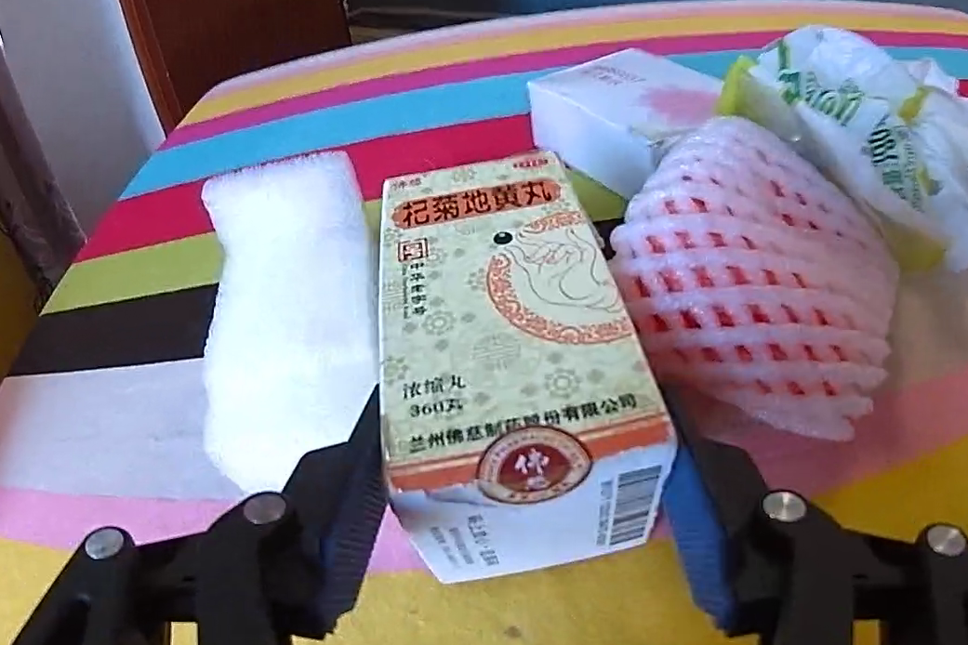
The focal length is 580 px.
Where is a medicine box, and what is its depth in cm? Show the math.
Position in the image: (518, 354)
Endpoints: (380, 390), (639, 341)
Apparent span = √((639 - 380)² + (390 - 341)²) = 264 px
Physical span ≈ 4.9 cm
Distance = focal length · physical span / apparent span = 580 · 4.9 / 264 = 10.8 cm
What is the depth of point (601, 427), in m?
0.094
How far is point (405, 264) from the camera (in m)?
0.129
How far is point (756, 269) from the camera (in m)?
0.120
